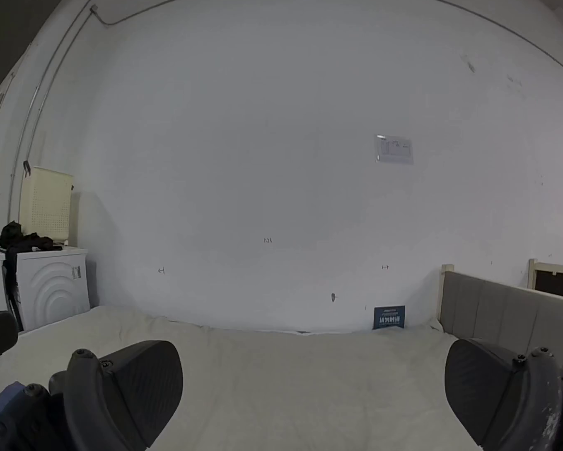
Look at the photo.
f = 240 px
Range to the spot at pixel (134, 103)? That's 54 in.
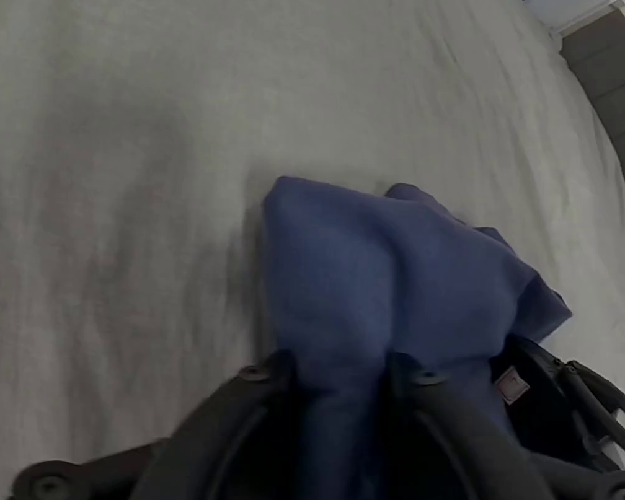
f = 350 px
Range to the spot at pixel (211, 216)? That's 5 in.
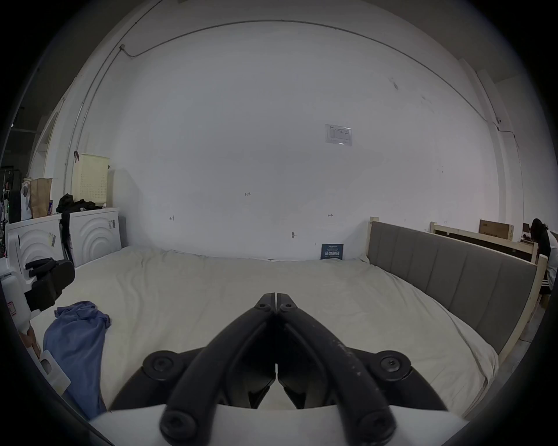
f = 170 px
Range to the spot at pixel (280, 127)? That's 43 in.
